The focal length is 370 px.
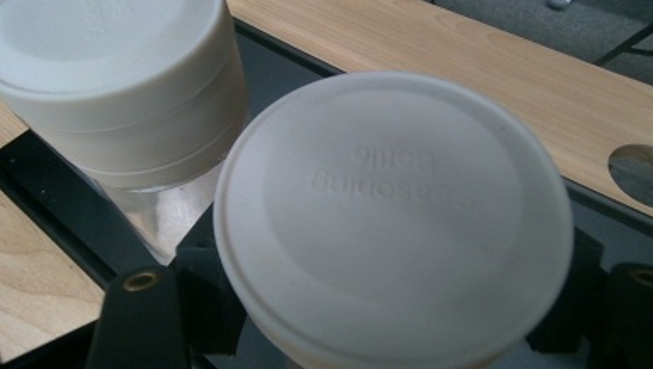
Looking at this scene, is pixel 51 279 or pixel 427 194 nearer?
pixel 427 194

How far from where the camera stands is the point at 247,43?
0.289 m

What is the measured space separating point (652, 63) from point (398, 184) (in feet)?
4.747

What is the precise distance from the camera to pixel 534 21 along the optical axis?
1243mm

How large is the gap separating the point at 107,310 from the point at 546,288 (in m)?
0.071

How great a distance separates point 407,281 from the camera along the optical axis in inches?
2.39

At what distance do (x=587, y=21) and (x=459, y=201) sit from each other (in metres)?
1.560

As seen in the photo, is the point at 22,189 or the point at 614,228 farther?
the point at 22,189

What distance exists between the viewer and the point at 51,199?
0.715 feet

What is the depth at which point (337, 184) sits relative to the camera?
2.81 inches

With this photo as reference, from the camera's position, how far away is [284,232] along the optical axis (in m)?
0.067

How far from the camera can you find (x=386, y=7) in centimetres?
32.5

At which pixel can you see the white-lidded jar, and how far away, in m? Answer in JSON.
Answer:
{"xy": [393, 218], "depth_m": 0.067}

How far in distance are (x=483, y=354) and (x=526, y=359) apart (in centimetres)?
14.0

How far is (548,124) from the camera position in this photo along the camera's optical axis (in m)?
0.251

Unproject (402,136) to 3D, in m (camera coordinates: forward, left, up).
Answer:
(0.077, -0.016, 0.010)

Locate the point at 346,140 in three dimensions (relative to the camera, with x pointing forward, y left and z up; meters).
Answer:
(0.077, -0.004, 0.009)

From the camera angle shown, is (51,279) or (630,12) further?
(630,12)
